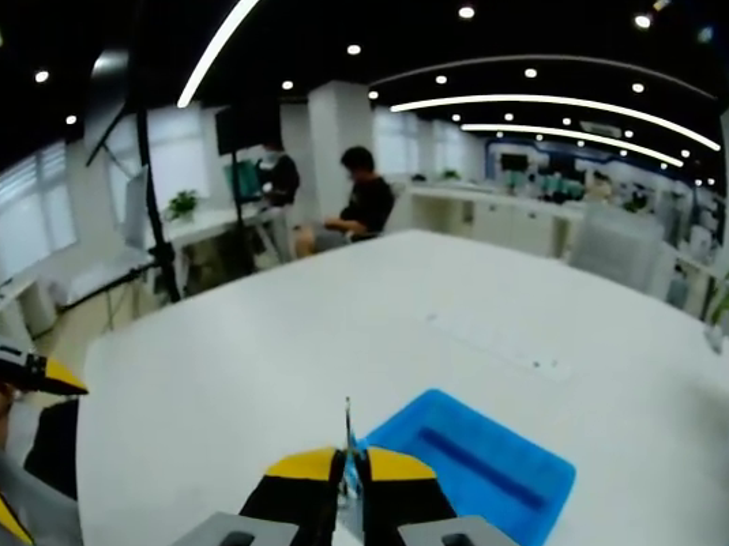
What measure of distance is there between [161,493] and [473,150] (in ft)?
21.543

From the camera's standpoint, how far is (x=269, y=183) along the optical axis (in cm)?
224.5

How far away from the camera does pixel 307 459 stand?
80 millimetres

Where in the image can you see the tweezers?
(352,445)

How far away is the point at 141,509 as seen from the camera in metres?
0.143

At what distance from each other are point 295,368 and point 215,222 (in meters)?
2.010

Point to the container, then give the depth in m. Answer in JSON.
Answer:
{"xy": [474, 470], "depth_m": 0.211}

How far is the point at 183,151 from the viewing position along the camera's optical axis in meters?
3.168

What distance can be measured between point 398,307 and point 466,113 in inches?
226.87

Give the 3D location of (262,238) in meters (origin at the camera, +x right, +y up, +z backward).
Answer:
(-0.774, 0.272, -2.099)

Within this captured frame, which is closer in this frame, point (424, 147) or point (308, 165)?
point (308, 165)

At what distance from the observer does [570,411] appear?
259 millimetres

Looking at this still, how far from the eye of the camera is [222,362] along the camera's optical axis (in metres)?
0.389

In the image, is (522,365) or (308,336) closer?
(522,365)

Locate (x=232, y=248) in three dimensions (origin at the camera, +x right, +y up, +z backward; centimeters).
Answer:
(-114.2, 23.5, -232.3)

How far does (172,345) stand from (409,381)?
16.60 inches

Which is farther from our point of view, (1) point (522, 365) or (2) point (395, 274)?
(2) point (395, 274)

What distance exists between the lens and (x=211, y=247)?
233.4 cm

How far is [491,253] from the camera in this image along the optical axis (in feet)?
2.755
